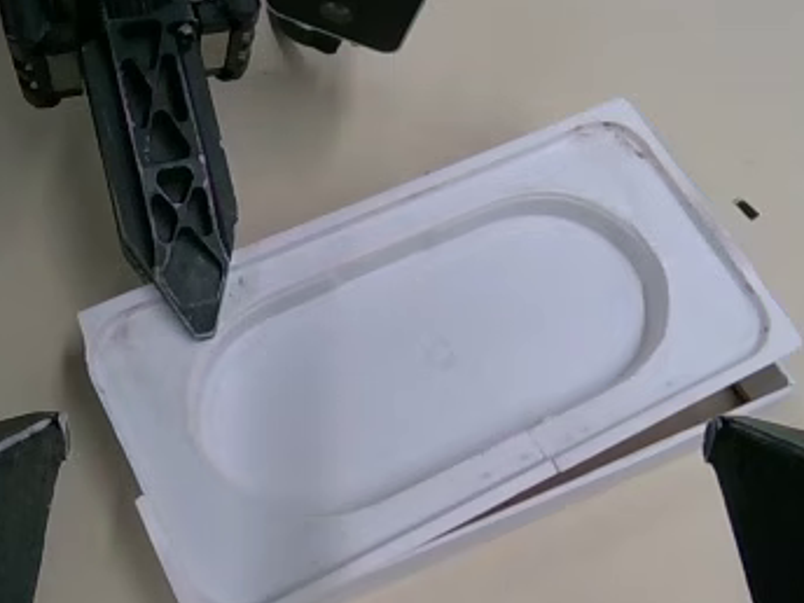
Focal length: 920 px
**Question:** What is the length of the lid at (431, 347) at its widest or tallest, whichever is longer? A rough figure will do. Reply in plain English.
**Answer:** I make the lid at (431, 347) about 18 centimetres.

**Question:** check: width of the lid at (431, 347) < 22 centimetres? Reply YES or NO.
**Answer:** YES

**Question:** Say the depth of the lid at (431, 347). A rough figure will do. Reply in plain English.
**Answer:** It's roughly 26 centimetres from the lens.

